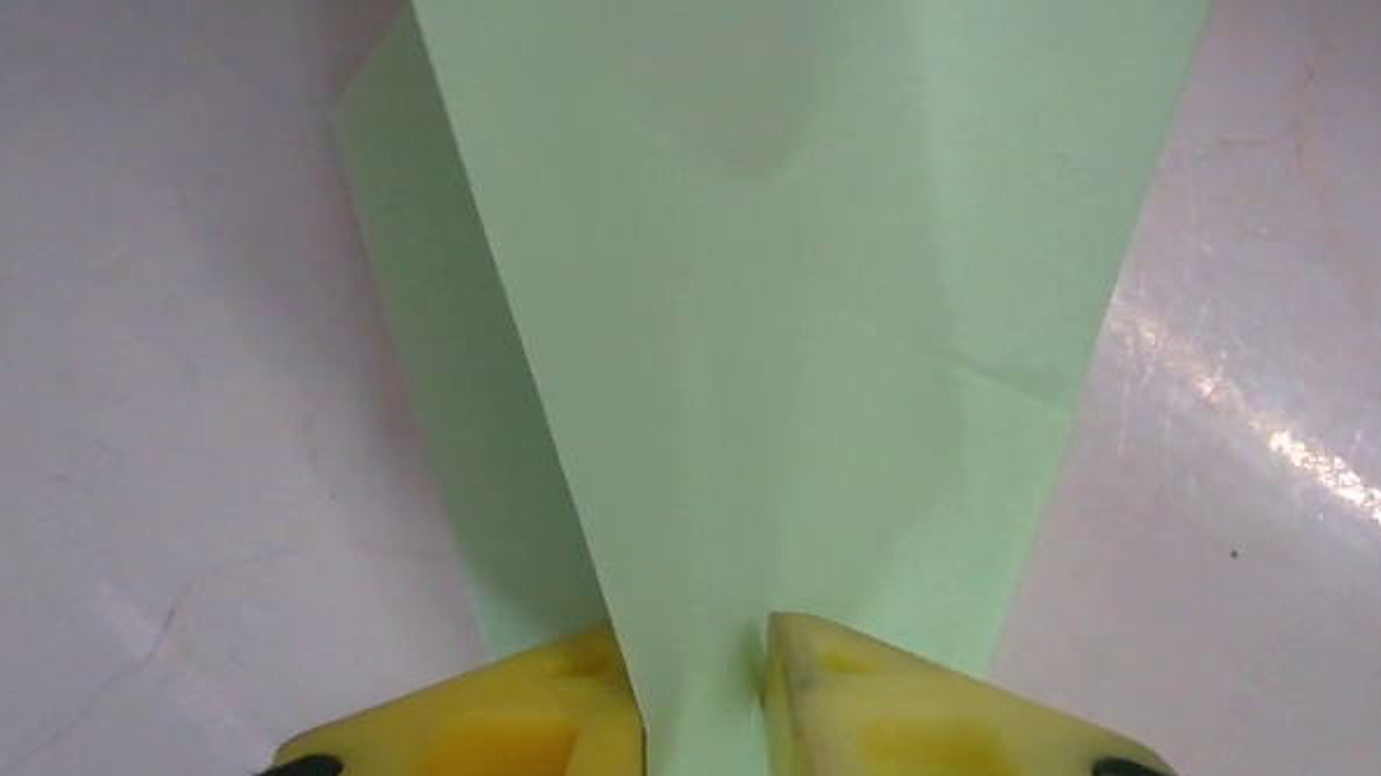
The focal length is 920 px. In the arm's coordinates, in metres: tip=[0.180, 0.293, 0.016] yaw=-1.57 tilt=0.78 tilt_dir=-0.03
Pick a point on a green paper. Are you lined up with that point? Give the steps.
Green paper: pixel (478, 406)
Where the gripper would land if it went straight down: (715, 662)
Offset right in the image ≈ -0.028 m
Offset up in the image ≈ 0.028 m
Image right, in the arm's axes = (cos(yaw), sin(yaw)) = (cos(-1.57), sin(-1.57)) = (0.001, -1.000)
Image up, in the arm's axes = (-sin(yaw), cos(yaw)) = (1.000, 0.001)
Move = offset right × image right + offset up × image up = -0.028 × (0.001, -1.000) + 0.028 × (1.000, 0.001) = (0.028, 0.028) m
Goal = tip + move = (0.180, 0.293) + (0.028, 0.028) = (0.208, 0.321) m
Distance to move = √(0.028² + 0.028²) = 0.040 m
Lined up (within 0.02 m)? 0.040 ≥ 0.02, so no
